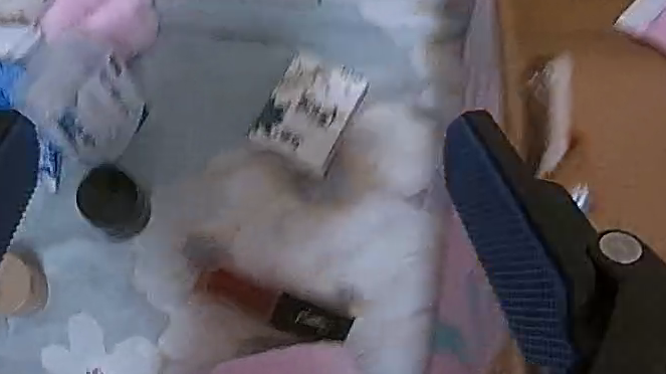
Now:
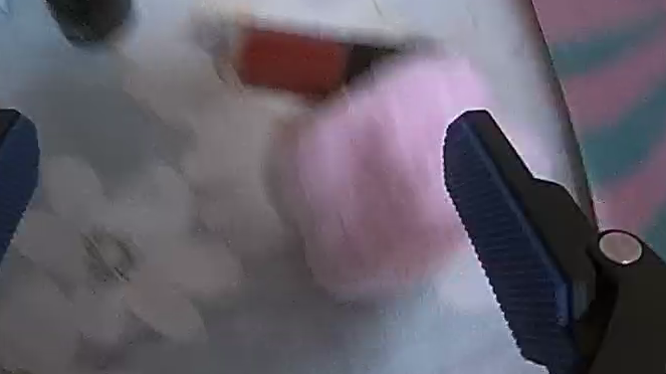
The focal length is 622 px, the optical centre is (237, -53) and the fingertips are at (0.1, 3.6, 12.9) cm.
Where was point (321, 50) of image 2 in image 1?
[267, 291]
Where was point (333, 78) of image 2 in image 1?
[268, 313]
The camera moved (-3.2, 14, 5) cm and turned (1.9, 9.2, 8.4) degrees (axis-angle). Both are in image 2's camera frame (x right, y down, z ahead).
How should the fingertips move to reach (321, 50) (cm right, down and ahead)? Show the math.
Match in image 1: (267, 291)
Lens distortion: too large to triangulate
Estimated depth ~ 21.1 cm
Right of the camera = (x - centre x) * depth / focal length = (321 - 237) * 21.1 / 622 = 2.8 cm
Down from the camera = (y - centre y) * depth / focal length = (50 - (-53)) * 21.1 / 622 = 3.5 cm
Offset = (right, down, depth) - fingertips = (2.8, 3.5, 21.1) - (0.1, 3.6, 12.9) = (2.7, -0.1, 8.2) cm
Is that point where the fingertips would close? no
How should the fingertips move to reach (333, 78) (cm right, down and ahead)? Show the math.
Match in image 1: (268, 313)
Lens distortion: too large to triangulate
Estimated depth ~ 20.6 cm
Right of the camera ~ 3.3 cm
Down from the camera ~ 4.5 cm
Offset = (right, down, depth) - fingertips = (3.3, 4.5, 20.6) - (0.1, 3.6, 12.9) = (3.2, 0.9, 7.7) cm
Is that point where the fingertips would close? no
